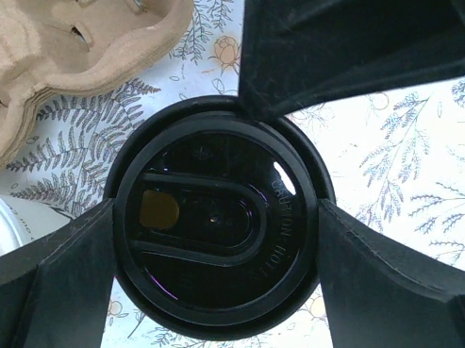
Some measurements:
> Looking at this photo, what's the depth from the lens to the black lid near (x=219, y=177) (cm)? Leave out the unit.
14
